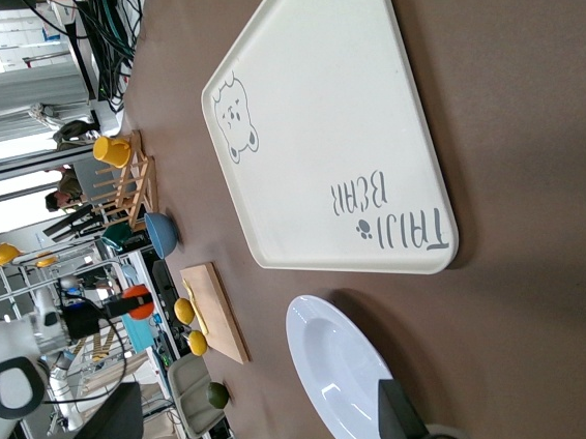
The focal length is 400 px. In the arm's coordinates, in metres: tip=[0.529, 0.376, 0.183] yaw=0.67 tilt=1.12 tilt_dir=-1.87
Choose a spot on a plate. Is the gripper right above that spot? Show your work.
Plate: pixel (341, 368)
Spot straight below the gripper: (526, 243)
Offset right in the picture ≈ -0.134 m
Offset up in the picture ≈ -0.275 m
Picture right, in the arm's axes = (cos(yaw), sin(yaw)) = (cos(0.67), sin(0.67)) = (0.784, 0.621)
Picture up, in the arm's axes = (-sin(yaw), cos(yaw)) = (-0.621, 0.784)
Move = offset right × picture right + offset up × picture up = -0.134 × (0.784, 0.621) + (-0.275) × (-0.621, 0.784) = (0.066, -0.299) m
Target = tip + move = (0.529, 0.376) + (0.066, -0.299) = (0.595, 0.077) m
Length of the move = √(0.066² + (-0.299)²) = 0.306 m
Lined up (within 0.02 m)? 0.306 ≥ 0.02, so no
